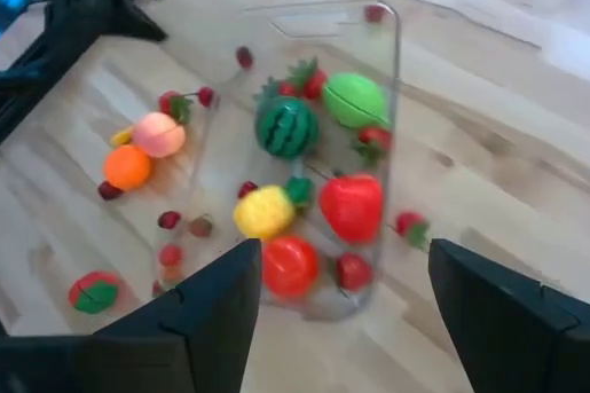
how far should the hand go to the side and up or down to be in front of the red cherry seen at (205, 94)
14.9 cm to the left, 0.7 cm up
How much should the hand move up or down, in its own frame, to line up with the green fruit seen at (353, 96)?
1.5 cm up
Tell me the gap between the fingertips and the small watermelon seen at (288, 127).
25.4 cm
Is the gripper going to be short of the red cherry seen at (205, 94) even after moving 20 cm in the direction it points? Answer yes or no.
yes
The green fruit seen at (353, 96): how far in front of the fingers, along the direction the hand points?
26.3 cm
